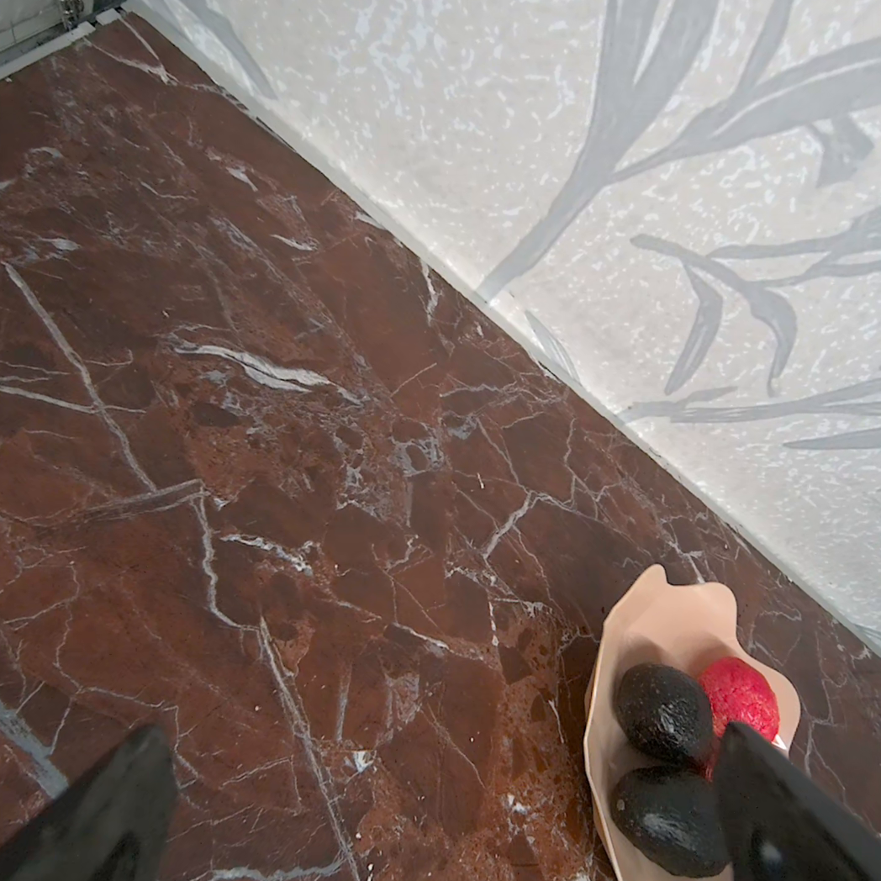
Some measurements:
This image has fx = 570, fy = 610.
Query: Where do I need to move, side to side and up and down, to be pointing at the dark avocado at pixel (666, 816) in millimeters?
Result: right by 144 mm, then down by 280 mm
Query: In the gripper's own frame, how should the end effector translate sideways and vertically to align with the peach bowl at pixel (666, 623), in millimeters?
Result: right by 181 mm, then down by 245 mm
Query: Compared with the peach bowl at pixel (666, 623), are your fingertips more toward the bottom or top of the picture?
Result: bottom
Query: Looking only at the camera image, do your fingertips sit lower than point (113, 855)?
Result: no
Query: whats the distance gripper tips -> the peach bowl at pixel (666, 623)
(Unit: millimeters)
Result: 412 mm
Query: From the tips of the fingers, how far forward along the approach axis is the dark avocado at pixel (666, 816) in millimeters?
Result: 156 mm
